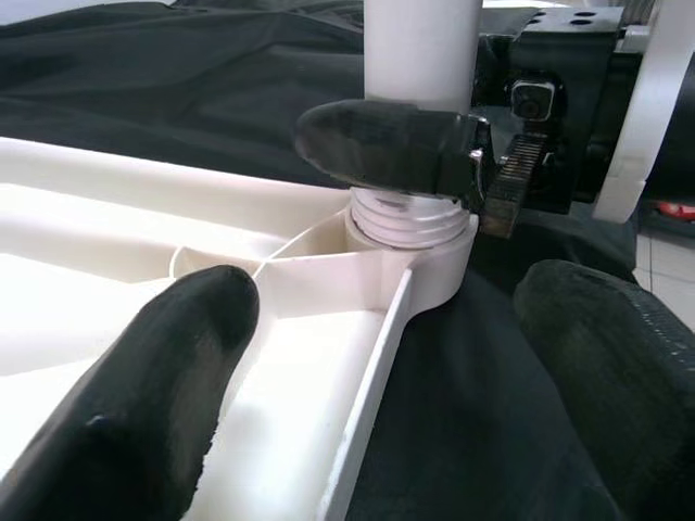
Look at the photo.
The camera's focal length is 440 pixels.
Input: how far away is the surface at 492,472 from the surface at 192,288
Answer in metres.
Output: About 0.098 m.
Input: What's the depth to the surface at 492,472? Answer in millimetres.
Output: About 124 mm.
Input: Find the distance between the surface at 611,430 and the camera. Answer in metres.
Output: About 0.066 m.
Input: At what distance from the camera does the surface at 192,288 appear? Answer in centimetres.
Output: About 8.0 cm.
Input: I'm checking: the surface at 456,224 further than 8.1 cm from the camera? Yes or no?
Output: Yes.
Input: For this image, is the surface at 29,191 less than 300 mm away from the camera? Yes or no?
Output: Yes.
